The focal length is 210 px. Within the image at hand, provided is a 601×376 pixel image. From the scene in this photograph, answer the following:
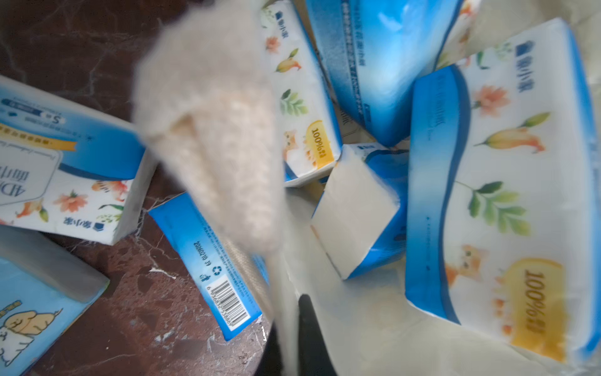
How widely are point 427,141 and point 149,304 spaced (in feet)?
0.969

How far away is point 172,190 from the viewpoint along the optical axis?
238mm

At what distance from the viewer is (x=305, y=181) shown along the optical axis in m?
0.200

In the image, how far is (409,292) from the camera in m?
0.133

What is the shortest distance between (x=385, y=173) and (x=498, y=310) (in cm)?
9.1

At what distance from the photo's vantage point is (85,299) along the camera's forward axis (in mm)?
168

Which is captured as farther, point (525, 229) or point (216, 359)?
point (216, 359)

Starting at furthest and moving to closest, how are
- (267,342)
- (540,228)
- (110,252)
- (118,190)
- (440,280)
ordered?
1. (110,252)
2. (118,190)
3. (440,280)
4. (540,228)
5. (267,342)

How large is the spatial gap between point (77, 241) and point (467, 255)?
32.0 centimetres

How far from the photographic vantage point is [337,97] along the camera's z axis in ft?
0.603

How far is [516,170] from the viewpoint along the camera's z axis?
0.103m

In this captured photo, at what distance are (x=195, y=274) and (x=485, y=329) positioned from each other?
0.198 metres

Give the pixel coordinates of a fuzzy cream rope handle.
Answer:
(211, 130)

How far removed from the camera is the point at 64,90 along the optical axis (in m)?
0.206

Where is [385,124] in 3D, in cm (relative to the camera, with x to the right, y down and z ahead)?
(6.8, -4.6, 16.6)

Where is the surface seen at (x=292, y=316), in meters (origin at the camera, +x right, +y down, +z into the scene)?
(-0.002, 0.046, 0.079)

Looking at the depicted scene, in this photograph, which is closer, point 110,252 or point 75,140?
point 75,140

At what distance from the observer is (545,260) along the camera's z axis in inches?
3.59
